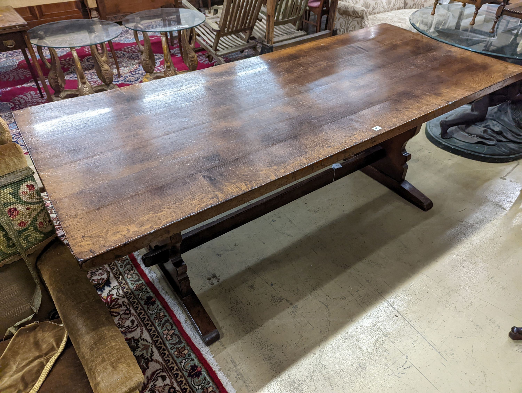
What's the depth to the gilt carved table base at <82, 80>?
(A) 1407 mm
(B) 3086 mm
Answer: (B)
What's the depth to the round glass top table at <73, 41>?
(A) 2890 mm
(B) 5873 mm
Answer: (A)
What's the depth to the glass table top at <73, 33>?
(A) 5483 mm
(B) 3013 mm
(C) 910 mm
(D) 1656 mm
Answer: (B)
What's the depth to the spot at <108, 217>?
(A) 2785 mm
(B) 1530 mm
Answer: (B)
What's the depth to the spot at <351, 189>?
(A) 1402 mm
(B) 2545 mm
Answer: (B)
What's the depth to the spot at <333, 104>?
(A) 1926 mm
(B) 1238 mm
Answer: (A)
